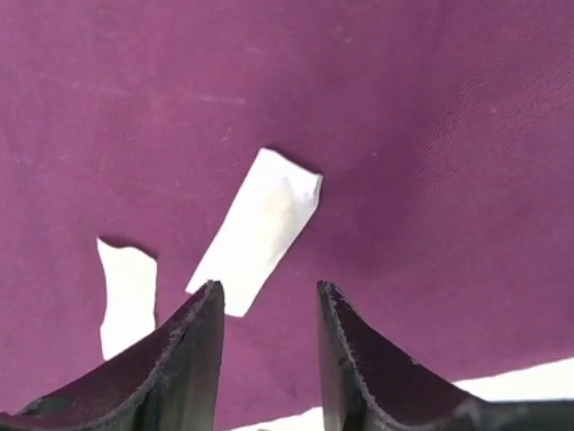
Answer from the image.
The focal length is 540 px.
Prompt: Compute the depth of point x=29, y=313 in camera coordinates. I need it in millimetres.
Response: 235

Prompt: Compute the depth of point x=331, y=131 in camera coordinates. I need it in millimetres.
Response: 150

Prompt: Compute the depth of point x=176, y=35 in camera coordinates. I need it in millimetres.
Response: 145

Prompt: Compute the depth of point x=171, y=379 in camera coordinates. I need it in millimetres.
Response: 84

